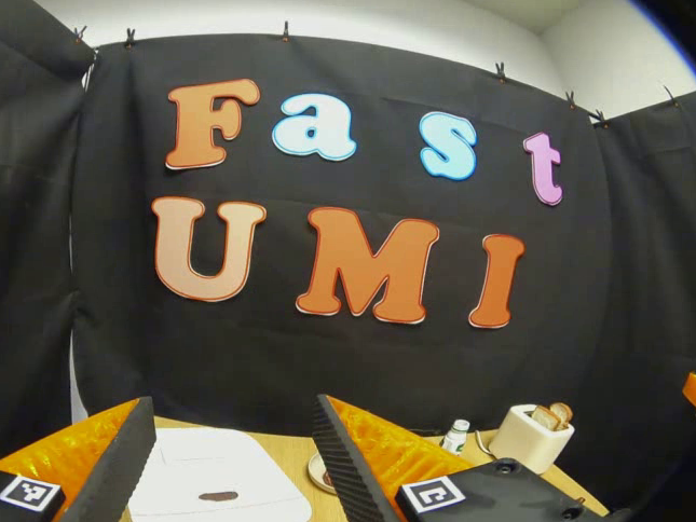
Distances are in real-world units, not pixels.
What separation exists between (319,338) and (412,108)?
2.554ft

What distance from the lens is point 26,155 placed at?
52.7 centimetres

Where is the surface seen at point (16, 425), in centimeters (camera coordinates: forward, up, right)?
(48.0, -51.5, -80.5)

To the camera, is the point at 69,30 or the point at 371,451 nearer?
the point at 371,451

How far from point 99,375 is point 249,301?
0.57m

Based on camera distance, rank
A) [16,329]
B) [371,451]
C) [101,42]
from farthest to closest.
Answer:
[101,42] → [16,329] → [371,451]

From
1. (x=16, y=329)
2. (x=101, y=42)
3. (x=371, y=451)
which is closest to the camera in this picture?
(x=371, y=451)

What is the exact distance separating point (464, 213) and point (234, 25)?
0.99m

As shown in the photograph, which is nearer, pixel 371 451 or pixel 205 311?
pixel 371 451

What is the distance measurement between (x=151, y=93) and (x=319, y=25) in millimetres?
627

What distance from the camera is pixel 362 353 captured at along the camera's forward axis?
0.90 meters

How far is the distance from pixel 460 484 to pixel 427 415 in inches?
39.84

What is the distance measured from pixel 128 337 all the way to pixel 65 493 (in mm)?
1007

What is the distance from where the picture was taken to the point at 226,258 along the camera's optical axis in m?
0.85

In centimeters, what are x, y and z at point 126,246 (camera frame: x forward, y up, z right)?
(82.5, 5.0, -61.6)

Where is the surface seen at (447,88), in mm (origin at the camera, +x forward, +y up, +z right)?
(937, 592, 358)

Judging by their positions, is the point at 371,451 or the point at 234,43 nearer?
the point at 371,451

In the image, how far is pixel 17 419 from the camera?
1.608 ft

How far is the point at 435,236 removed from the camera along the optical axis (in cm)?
91.8

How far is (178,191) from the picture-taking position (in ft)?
2.74

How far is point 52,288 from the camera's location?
68.0 cm

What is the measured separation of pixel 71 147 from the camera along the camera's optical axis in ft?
2.34

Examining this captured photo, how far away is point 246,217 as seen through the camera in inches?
33.64
